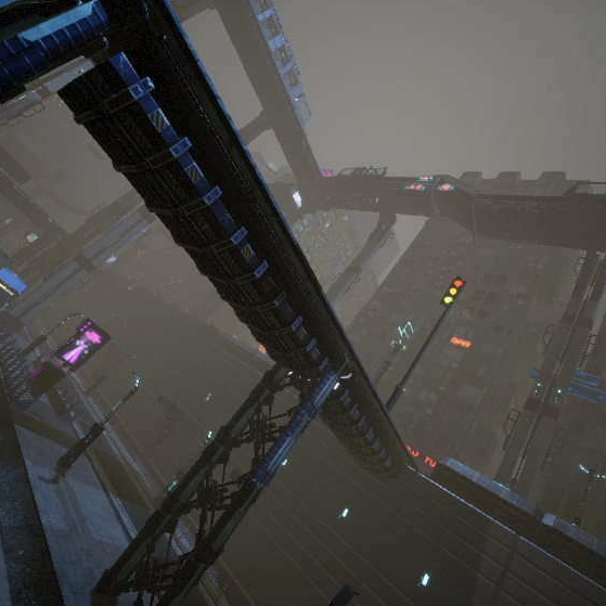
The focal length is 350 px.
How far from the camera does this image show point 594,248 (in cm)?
3072

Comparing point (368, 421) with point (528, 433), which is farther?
point (528, 433)

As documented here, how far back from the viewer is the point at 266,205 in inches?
393

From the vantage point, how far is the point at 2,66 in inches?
229

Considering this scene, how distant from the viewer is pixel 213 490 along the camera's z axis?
13.4 meters

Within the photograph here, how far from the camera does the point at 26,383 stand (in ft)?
76.6

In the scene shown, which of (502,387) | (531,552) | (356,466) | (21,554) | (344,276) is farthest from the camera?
(344,276)

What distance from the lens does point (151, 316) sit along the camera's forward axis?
50.4 m

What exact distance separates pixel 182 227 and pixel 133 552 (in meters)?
12.2

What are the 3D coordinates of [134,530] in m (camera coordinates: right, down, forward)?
(-8.80, 11.90, 18.82)

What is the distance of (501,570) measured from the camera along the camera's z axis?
18344 millimetres

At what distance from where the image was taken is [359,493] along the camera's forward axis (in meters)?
23.6

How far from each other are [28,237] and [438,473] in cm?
6729

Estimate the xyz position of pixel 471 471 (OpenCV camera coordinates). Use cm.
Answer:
(1093, 1087, 2270)

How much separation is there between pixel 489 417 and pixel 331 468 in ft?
67.7

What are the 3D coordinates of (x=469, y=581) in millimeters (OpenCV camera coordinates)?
(8790, 14604, 18572)

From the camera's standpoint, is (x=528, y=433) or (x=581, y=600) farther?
(x=528, y=433)

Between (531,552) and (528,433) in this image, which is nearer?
(531,552)

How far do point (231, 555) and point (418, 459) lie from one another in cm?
1890

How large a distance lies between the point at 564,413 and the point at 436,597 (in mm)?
24453

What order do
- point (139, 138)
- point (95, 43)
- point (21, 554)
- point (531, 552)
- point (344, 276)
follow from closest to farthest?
point (139, 138) < point (95, 43) < point (21, 554) < point (531, 552) < point (344, 276)

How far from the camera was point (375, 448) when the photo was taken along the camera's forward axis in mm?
19649

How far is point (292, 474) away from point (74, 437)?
15.3m
